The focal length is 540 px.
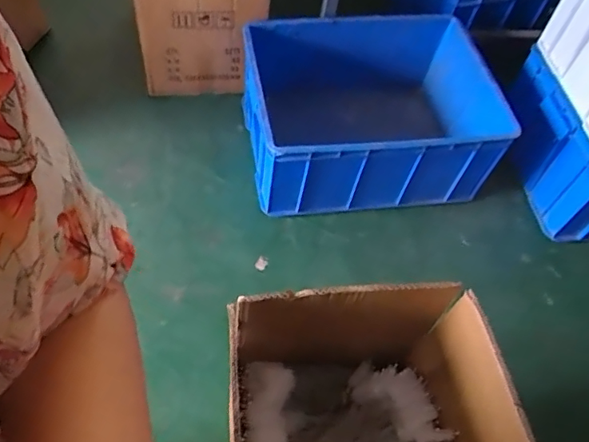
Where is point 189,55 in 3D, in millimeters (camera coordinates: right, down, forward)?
(-257, -401, 1291)

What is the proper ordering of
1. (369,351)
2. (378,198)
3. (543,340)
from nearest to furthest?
1. (369,351)
2. (543,340)
3. (378,198)

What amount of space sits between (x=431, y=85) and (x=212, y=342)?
76.5cm

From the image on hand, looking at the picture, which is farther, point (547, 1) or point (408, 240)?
point (547, 1)

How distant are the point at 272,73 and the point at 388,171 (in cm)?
47.4

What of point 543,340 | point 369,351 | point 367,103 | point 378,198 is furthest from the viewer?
point 367,103

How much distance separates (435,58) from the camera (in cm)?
125.3

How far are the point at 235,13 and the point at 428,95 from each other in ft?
1.592

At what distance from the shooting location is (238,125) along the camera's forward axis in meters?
1.402

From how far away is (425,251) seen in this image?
125.2cm

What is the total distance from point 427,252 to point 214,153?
1.848 feet

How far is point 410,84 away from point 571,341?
65.5cm

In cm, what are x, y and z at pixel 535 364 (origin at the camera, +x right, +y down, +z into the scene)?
(46.1, 27.8, 107.7)

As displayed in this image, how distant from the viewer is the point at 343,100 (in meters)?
1.388

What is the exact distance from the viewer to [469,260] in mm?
1235

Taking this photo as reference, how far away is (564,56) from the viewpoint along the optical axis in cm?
116.5

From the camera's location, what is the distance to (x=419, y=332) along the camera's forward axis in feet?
2.480

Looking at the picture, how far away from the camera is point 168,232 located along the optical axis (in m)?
1.211

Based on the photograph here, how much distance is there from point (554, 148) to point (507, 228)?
200 millimetres

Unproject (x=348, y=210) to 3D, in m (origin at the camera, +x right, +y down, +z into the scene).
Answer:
(0.124, -0.024, 1.257)

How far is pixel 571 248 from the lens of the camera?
1.237m

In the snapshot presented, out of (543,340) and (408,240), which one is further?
(408,240)

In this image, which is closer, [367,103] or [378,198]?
[378,198]
